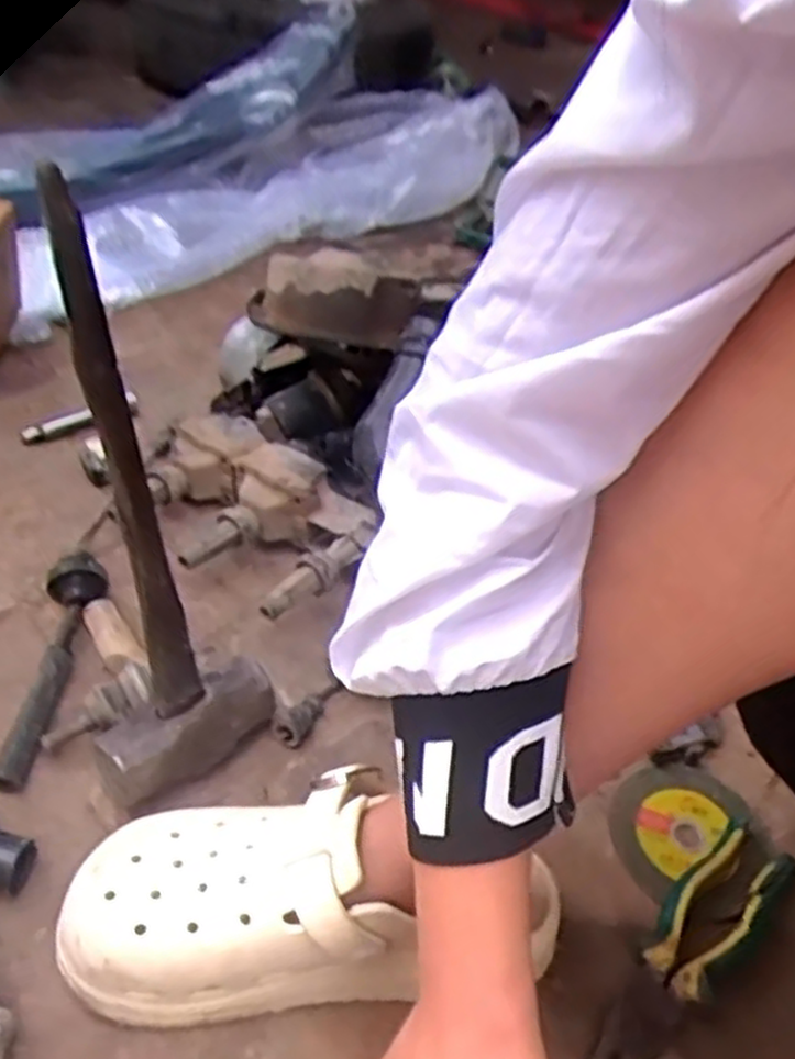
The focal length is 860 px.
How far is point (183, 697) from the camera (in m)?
0.44
